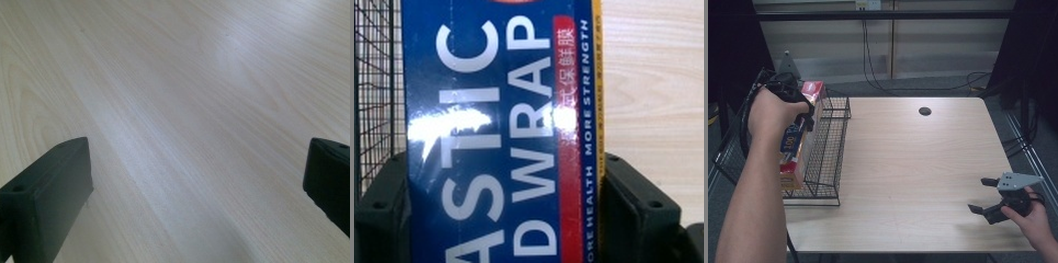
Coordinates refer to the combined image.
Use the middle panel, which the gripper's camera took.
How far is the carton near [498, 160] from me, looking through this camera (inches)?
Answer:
3.3 inches
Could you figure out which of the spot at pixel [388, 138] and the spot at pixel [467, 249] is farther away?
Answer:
the spot at pixel [388, 138]
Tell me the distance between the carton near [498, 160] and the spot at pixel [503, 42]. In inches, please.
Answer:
1.1 inches
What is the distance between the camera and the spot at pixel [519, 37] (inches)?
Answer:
3.3 inches
